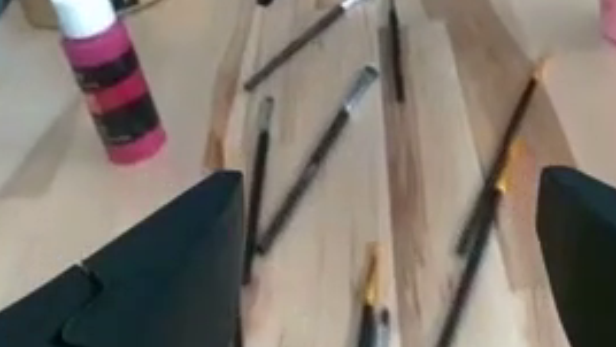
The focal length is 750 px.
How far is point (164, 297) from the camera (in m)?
0.068
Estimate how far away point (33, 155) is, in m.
0.430
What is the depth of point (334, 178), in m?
0.366
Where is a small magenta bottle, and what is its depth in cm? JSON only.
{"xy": [102, 58], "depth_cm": 37.4}
